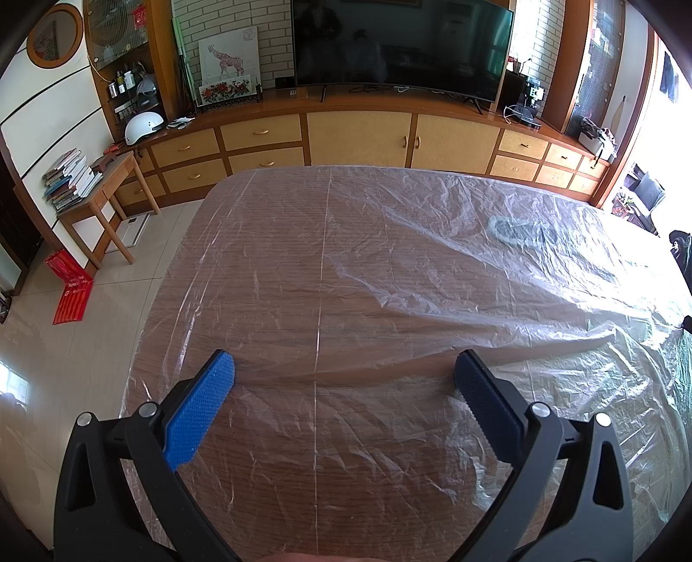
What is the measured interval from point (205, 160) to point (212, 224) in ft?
4.743

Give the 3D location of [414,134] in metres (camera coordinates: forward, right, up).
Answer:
(1.267, 0.388, 0.824)

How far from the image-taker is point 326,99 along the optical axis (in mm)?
1159

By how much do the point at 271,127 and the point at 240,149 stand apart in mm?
218

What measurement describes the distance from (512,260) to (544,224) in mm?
77

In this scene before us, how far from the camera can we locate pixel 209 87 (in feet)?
3.578

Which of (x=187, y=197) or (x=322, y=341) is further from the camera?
(x=187, y=197)

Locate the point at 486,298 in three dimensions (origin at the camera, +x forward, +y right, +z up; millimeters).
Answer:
(141, 84, -8)

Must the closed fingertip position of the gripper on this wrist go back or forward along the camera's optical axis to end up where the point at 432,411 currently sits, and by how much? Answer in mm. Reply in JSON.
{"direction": "back", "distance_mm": 25}

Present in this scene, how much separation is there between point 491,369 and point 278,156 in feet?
4.865

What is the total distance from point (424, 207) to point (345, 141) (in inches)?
51.48

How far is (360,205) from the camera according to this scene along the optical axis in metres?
0.187

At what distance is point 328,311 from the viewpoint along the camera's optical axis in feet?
0.443

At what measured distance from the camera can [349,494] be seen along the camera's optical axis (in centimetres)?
8.5

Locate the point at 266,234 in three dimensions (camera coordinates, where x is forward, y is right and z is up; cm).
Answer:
(17.0, -5.2, 3.3)

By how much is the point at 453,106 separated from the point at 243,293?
164.9 cm

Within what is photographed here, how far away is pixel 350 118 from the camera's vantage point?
1174 mm

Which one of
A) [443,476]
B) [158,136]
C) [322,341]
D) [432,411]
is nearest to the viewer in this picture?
[443,476]

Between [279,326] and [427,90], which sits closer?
[279,326]

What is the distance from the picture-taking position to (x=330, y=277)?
0.150m

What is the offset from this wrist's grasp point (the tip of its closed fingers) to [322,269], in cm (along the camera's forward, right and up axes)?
(2.3, -1.2, 4.3)

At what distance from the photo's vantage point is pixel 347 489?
87mm

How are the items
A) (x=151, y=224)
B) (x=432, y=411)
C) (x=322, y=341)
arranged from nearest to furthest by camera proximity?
(x=432, y=411) → (x=322, y=341) → (x=151, y=224)

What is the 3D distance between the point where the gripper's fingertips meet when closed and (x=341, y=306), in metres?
0.024

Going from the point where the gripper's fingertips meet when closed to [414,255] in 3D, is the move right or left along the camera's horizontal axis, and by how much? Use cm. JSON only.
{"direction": "right", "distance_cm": 4.4}

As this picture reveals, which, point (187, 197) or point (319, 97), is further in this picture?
point (187, 197)

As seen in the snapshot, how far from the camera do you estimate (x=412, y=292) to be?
5.61 inches
